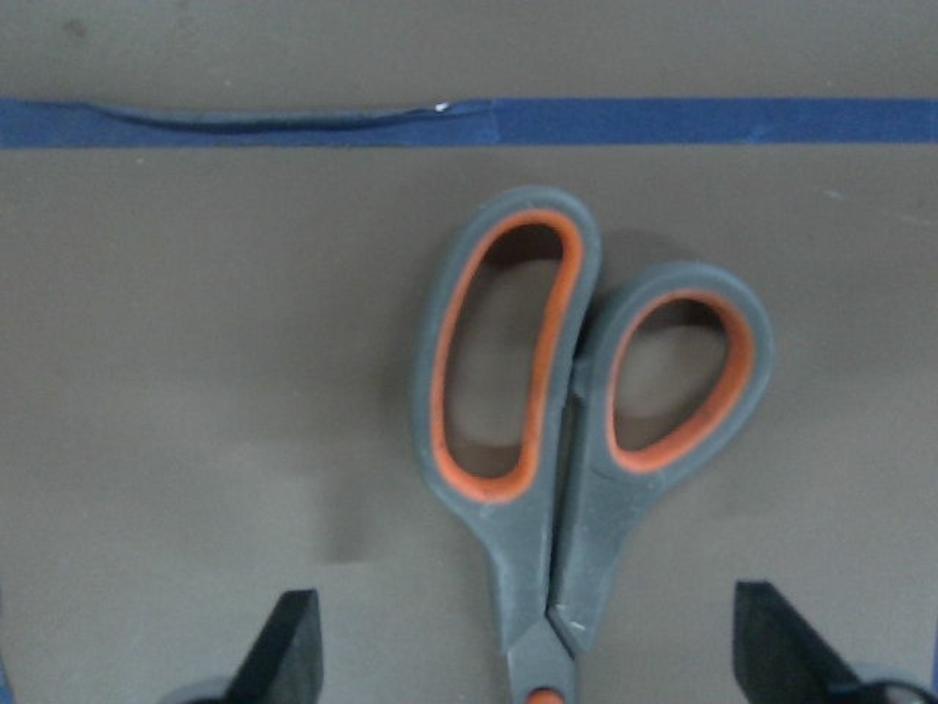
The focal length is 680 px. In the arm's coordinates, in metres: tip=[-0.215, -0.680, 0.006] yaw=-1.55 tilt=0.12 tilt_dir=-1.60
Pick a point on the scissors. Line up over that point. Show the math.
Scissors: at (557, 558)
Spot straight below the gripper: (522, 599)
Gap right in the picture ≈ 0.008 m
Gap up in the picture ≈ 0.011 m
Picture right, in the arm's axes = (cos(yaw), sin(yaw)) = (cos(-1.55), sin(-1.55)) = (0.021, -1.000)
Picture up, in the arm's axes = (-sin(yaw), cos(yaw)) = (1.000, 0.021)
Move = gap right × picture right + gap up × picture up = 0.008 × (0.021, -1.000) + 0.011 × (1.000, 0.021) = (0.011, -0.008) m
Goal = tip + move = (-0.215, -0.680) + (0.011, -0.008) = (-0.204, -0.688) m
Length of the move = √(0.011² + (-0.008)²) = 0.014 m
Already lined up (within 0.02 m)? 0.014 < 0.02, so yes
